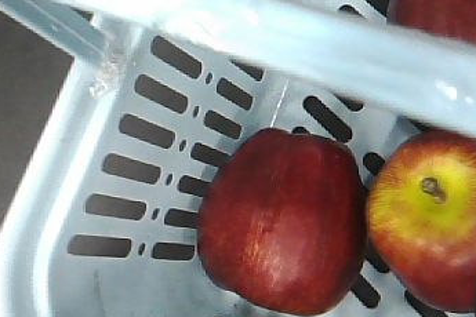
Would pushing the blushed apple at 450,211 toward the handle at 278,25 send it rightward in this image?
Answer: No.
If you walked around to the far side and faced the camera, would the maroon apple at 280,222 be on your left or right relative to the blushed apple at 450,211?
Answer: Right.
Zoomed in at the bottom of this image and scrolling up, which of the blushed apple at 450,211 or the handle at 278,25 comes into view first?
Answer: The blushed apple.
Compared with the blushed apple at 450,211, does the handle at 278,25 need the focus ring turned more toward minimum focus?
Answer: Yes.
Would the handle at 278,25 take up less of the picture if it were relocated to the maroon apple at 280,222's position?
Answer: Yes.
